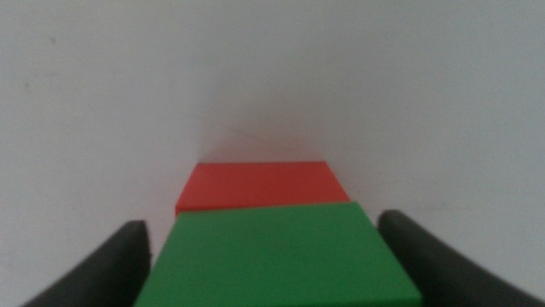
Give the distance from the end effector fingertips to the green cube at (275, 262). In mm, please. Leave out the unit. 28
